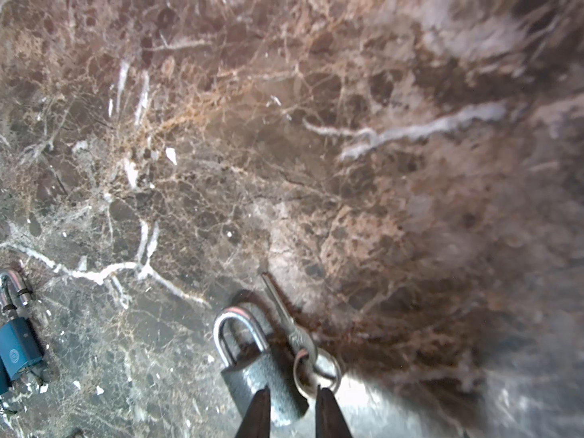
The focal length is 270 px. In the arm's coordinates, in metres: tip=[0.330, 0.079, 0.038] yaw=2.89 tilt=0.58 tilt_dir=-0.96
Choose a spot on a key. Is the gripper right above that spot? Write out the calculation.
Key: pixel (283, 307)
Spot straight below the gripper: (302, 382)
Offset right in the image ≈ -0.011 m
Offset up in the image ≈ 0.025 m
Image right, in the arm's axes = (cos(yaw), sin(yaw)) = (cos(2.89), sin(2.89)) = (-0.969, 0.249)
Image up, in the arm's axes = (-sin(yaw), cos(yaw)) = (-0.249, -0.969)
Move = offset right × image right + offset up × image up = -0.011 × (-0.969, 0.249) + 0.025 × (-0.249, -0.969) = (0.004, -0.027) m
Goal = tip + move = (0.330, 0.079) + (0.004, -0.027) = (0.334, 0.052) m
Distance to move = √(0.004² + (-0.027)²) = 0.027 m
Lined up (within 0.02 m)? 0.027 ≥ 0.02, so no
